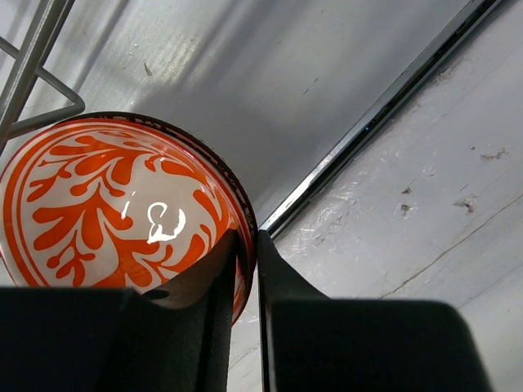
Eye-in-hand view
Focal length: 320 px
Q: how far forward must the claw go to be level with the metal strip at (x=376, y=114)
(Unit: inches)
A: 2.7
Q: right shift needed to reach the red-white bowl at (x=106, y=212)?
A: No.
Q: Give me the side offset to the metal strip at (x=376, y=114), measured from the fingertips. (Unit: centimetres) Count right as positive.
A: +7.0
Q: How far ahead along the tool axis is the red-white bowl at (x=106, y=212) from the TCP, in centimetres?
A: 1.2
